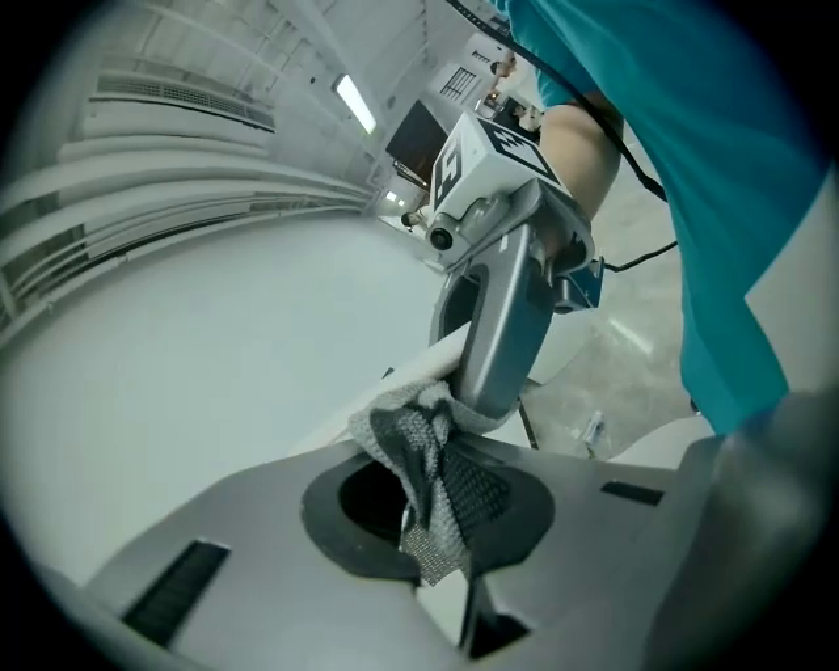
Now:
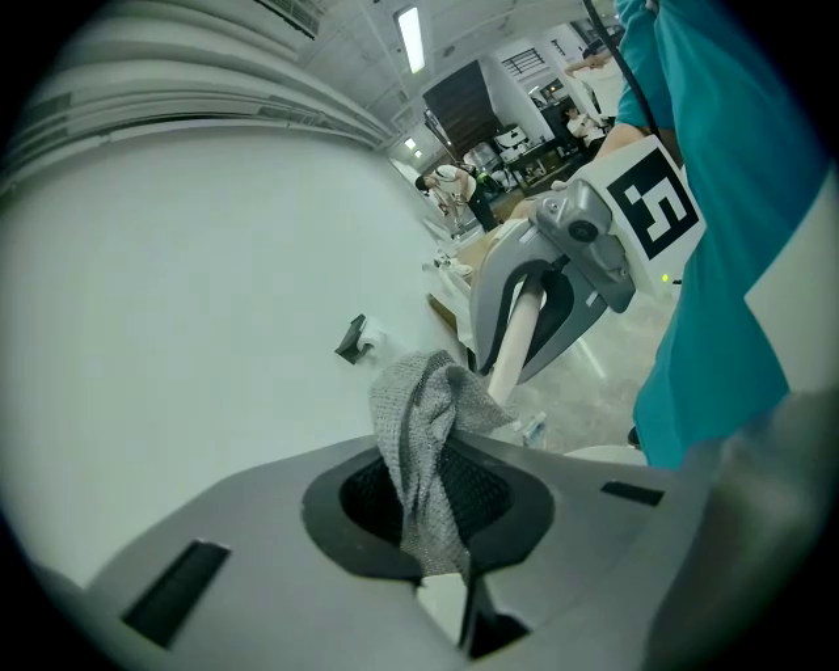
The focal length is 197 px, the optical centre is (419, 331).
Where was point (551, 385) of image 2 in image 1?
[598, 381]
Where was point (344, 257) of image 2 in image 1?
[360, 318]
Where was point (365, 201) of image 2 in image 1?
[366, 261]
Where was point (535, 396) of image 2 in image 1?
[585, 397]
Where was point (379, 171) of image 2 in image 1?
[372, 230]
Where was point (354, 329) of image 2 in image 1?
hidden
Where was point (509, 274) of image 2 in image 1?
moved
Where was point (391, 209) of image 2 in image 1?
[392, 261]
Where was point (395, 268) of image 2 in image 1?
[410, 314]
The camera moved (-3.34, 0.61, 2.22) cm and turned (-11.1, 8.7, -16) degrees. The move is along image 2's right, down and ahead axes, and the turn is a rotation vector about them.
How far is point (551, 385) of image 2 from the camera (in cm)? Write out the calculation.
In image 1: (598, 381)
Lens distortion: too large to triangulate
Estimated depth ≈ 106.9 cm
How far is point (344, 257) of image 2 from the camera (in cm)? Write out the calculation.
In image 1: (360, 318)
Lens distortion: small
Corrected for the turn = (360, 318) rotated by (11.1, -8.7, 16) degrees = (335, 255)
Shift in x = 335 − 344 = -9 px, too small to triangulate
Estimated depth ≈ 101.8 cm
